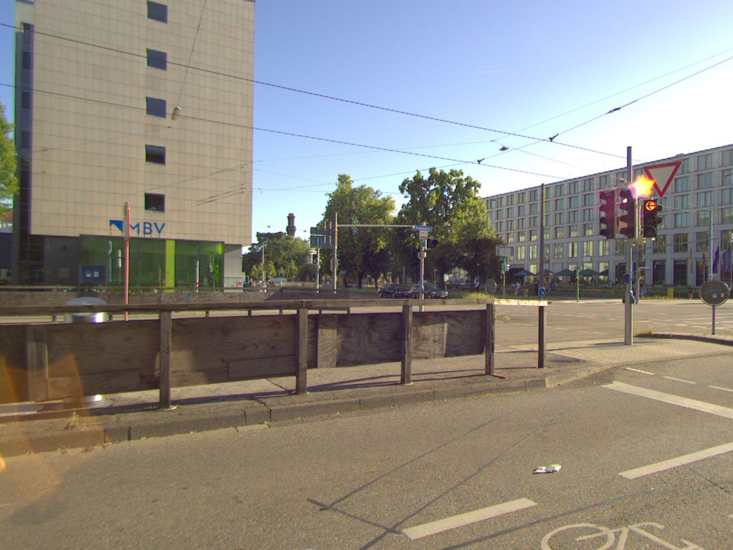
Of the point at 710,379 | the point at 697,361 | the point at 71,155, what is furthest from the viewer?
the point at 71,155

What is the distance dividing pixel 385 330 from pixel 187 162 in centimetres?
3542

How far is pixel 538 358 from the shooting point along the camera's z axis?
26.3ft

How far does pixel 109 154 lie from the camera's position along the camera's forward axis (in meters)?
35.8

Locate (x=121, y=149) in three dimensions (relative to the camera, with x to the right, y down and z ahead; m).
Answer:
(-16.97, -8.45, 36.12)

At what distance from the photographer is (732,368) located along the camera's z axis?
805cm

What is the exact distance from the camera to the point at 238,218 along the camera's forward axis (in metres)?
39.6

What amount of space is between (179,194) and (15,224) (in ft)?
59.2

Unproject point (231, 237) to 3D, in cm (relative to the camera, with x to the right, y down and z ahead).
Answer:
(-1038, -275, 3935)

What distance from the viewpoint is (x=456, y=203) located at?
67975 millimetres

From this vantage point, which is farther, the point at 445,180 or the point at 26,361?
the point at 445,180

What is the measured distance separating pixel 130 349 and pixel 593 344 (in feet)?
28.9

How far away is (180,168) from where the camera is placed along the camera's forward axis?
37780mm

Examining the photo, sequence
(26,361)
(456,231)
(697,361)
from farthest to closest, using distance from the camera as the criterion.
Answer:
(456,231)
(697,361)
(26,361)

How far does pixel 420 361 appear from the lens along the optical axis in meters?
8.19

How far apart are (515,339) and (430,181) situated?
191ft

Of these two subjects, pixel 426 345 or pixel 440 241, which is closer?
pixel 426 345

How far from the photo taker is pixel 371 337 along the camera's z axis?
6.25 m

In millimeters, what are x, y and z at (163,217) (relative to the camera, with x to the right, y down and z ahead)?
(-14647, -3969, 37265)

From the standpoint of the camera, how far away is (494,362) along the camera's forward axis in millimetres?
7888

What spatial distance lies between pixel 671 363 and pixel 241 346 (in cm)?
739

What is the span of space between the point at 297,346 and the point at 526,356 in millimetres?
4763

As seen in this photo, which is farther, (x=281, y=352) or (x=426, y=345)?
(x=426, y=345)
